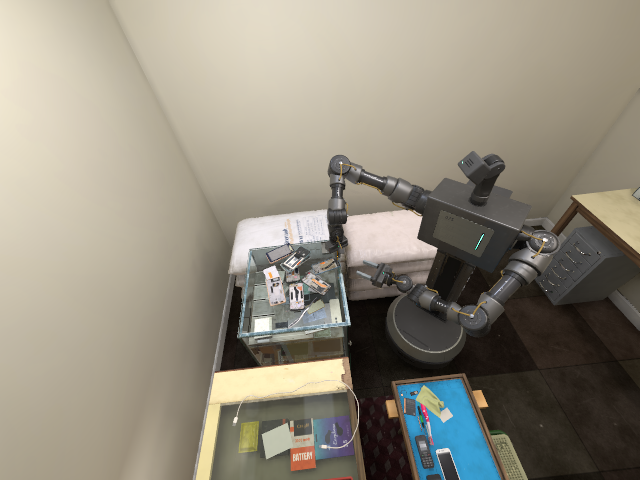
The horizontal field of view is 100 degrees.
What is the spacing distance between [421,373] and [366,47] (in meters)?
2.161

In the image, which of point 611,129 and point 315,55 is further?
point 611,129

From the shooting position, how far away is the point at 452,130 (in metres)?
1.979

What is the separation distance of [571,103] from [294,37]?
1958 mm

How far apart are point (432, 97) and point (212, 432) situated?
2.196 meters

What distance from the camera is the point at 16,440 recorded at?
2.480 feet

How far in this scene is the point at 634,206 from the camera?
5.799ft

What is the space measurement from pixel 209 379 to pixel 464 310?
1.770m

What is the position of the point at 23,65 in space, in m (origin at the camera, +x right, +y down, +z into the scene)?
(-0.980, -0.577, 0.893)

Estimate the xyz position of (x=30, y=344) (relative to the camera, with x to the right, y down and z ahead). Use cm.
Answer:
(-87.6, 31.6, 81.9)

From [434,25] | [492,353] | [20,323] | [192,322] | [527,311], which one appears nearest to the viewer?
[20,323]

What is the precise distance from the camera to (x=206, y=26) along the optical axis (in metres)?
1.439

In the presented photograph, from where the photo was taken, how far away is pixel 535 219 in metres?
2.736

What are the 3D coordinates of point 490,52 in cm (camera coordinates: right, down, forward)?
(102.9, -113.2, 163.3)

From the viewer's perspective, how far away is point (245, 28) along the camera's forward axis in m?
1.458

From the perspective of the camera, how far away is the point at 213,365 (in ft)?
6.612

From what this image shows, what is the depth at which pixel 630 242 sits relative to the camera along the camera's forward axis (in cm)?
158.0

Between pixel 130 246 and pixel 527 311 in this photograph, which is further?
pixel 527 311

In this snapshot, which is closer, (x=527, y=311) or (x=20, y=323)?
(x=20, y=323)

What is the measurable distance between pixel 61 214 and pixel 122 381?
2.369ft

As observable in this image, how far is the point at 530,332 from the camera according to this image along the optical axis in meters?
2.079

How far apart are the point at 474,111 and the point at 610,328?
193.4 centimetres

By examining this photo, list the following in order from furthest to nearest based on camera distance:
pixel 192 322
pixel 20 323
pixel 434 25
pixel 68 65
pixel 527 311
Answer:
pixel 527 311 → pixel 192 322 → pixel 434 25 → pixel 68 65 → pixel 20 323
